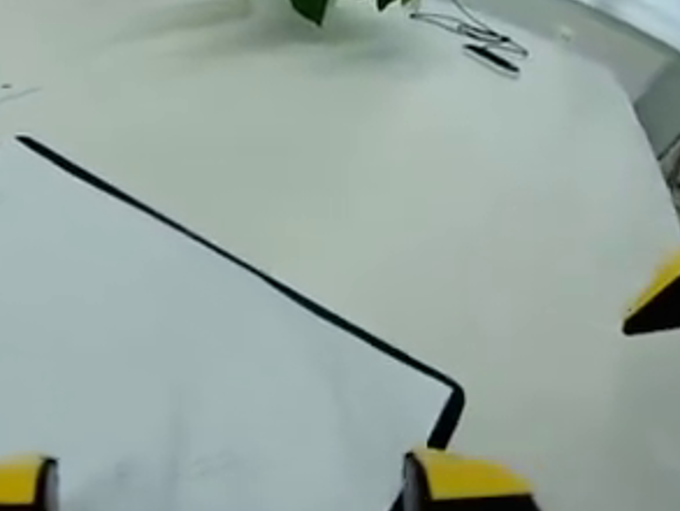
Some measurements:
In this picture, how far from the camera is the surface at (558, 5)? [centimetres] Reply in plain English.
The surface at (558, 5) appears at a camera distance of 183.2 cm.
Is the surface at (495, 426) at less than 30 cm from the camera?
yes
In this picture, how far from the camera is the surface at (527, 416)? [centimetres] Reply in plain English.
The surface at (527, 416) has a depth from the camera of 20.1 cm.
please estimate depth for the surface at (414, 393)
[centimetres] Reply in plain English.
Measured from the camera, the surface at (414, 393) is 18.3 cm away.
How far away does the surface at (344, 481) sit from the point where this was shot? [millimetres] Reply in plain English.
The surface at (344, 481) appears at a camera distance of 147 mm.
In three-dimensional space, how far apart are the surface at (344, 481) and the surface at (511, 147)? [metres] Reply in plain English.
Between the surface at (344, 481) and the surface at (511, 147), the distance is 0.400 m.
